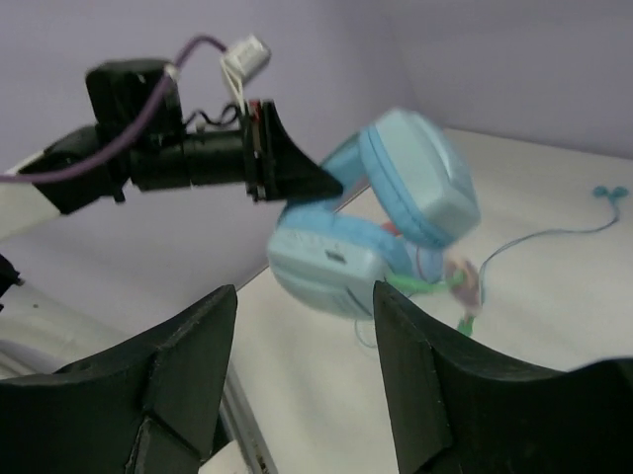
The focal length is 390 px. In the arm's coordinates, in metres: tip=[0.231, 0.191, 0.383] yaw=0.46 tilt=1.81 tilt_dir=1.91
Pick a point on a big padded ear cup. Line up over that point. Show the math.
Big padded ear cup: pixel (392, 193)
Where the gripper would land: below the picture
Offset right in the picture ≈ 0.040 m
Offset up in the picture ≈ 0.116 m
Picture right, in the arm's axes = (cos(yaw), sin(yaw)) = (cos(0.46), sin(0.46)) = (0.896, 0.444)
Picture up, in the arm's axes = (-sin(yaw), cos(yaw)) = (-0.444, 0.896)
Move = offset right × picture right + offset up × picture up = 0.040 × (0.896, 0.444) + 0.116 × (-0.444, 0.896) = (-0.016, 0.122) m
New position = tip + move = (0.231, 0.191) + (-0.016, 0.122) = (0.215, 0.313) m
Distance to move = √((-0.016)² + 0.122²) = 0.123 m
Already lined up (within 0.02 m)? 0.123 ≥ 0.02, so no
